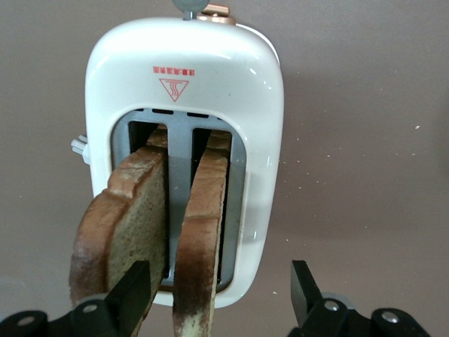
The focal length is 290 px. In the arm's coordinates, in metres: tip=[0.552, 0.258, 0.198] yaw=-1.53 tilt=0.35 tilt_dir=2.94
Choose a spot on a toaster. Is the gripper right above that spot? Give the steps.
Toaster: pixel (222, 75)
Going straight down, the gripper lands at: (220, 270)
Gap right in the picture ≈ -0.001 m
Gap up in the picture ≈ 0.099 m
Picture right, in the arm's axes = (cos(yaw), sin(yaw)) = (cos(-1.53), sin(-1.53)) = (0.041, -0.999)
Picture up, in the arm's axes = (-sin(yaw), cos(yaw)) = (0.999, 0.041)
Move = gap right × picture right + gap up × picture up = -0.001 × (0.041, -0.999) + 0.099 × (0.999, 0.041) = (0.099, 0.005) m
Target = tip + move = (0.552, 0.258) + (0.099, 0.005) = (0.651, 0.263) m
Length of the move = √(0.099² + 0.005²) = 0.099 m
Lined up (within 0.02 m)? 0.099 ≥ 0.02, so no
